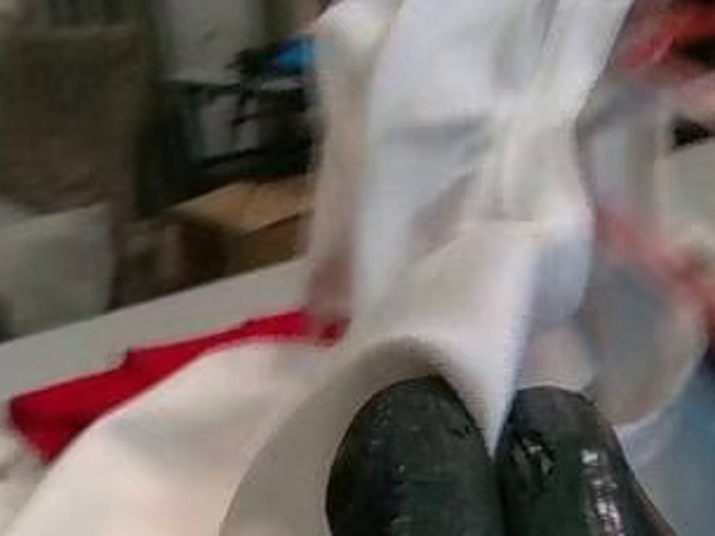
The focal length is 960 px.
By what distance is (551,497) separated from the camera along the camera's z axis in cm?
6.9

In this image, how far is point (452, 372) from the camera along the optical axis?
0.287ft

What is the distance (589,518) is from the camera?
0.216 feet

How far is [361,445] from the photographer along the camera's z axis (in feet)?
0.253

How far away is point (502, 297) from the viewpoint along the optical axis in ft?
0.331

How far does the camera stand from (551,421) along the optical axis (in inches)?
3.09

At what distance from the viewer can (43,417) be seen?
1.648ft

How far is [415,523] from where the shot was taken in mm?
65

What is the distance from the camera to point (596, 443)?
2.94 inches
